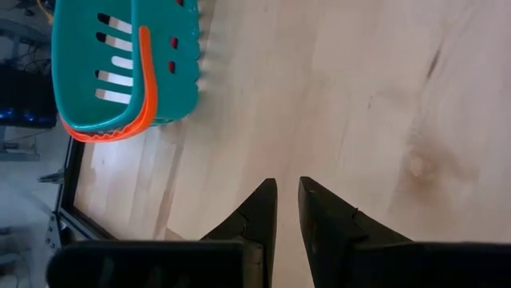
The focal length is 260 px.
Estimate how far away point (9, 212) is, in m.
2.872
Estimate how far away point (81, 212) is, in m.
0.441
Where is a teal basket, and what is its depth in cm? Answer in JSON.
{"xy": [84, 54], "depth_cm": 32.4}
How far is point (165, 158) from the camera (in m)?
0.341
